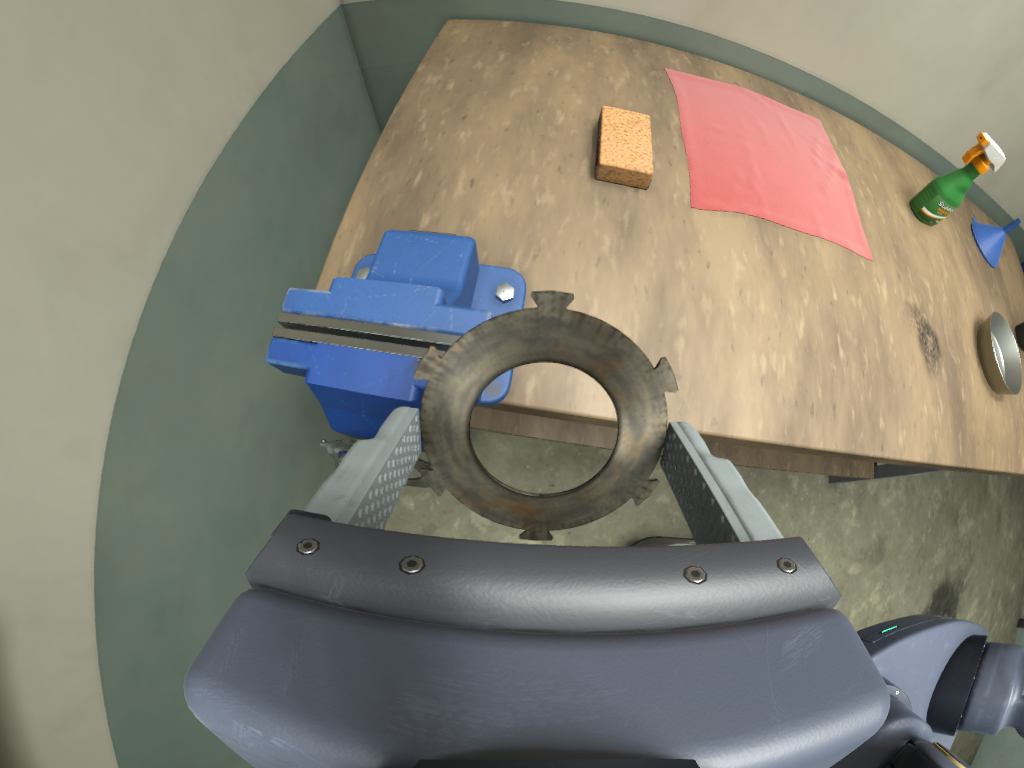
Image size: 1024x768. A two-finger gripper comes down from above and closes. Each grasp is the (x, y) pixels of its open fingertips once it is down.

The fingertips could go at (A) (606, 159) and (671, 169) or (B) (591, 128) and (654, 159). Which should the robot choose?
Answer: B

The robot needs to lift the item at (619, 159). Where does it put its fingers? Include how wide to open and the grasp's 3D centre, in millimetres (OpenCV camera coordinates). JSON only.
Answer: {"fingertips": [[588, 144], [655, 157]], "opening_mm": 81, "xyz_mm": [130, -275, 427]}

